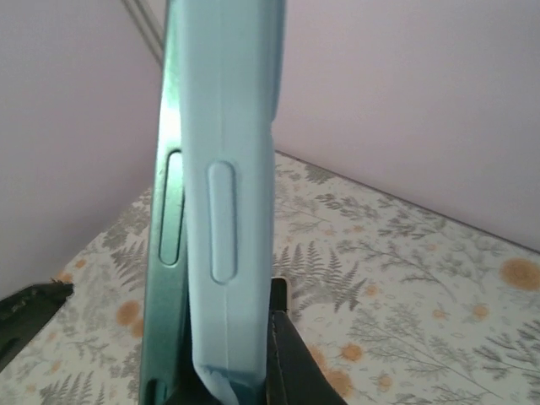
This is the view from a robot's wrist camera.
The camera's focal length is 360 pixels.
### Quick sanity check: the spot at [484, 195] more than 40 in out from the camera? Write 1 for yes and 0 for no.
0

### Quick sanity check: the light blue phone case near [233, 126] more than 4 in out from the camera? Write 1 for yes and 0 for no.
0

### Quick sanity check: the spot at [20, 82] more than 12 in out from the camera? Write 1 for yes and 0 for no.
1

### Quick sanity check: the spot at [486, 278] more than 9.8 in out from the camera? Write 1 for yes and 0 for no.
1

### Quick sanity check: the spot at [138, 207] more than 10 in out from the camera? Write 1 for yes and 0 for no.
1

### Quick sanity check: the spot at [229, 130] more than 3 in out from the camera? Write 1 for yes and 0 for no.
0

